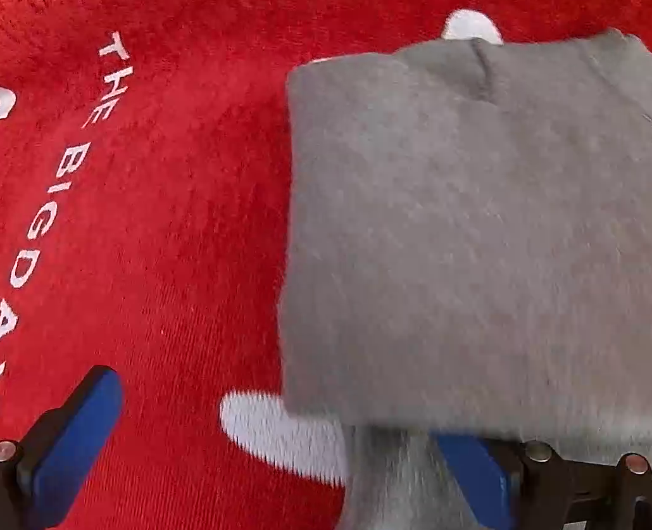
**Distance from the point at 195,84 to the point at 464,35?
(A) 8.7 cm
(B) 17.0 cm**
(B) 17.0 cm

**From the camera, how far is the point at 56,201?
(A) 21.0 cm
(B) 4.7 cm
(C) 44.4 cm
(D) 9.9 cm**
(A) 21.0 cm

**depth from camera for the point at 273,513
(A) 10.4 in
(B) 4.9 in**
(B) 4.9 in

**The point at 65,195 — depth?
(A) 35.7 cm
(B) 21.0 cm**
(B) 21.0 cm

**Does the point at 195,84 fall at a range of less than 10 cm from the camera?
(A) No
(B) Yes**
(A) No

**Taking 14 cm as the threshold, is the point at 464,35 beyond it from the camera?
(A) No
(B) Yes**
(B) Yes

